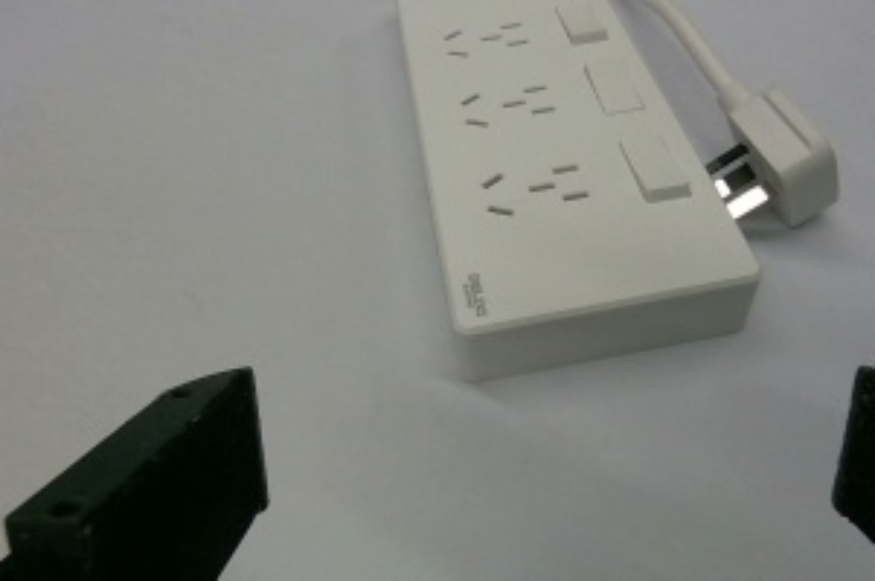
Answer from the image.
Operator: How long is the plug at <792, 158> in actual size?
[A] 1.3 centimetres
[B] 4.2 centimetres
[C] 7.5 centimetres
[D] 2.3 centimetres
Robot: [B]
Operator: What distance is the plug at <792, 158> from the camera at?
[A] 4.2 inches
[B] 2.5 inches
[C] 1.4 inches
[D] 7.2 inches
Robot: [D]
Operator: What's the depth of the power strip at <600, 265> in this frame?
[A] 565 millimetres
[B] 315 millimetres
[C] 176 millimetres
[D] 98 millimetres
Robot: [C]
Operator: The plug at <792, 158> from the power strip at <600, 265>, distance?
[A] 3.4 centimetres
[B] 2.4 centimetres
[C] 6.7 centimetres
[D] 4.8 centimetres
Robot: [C]
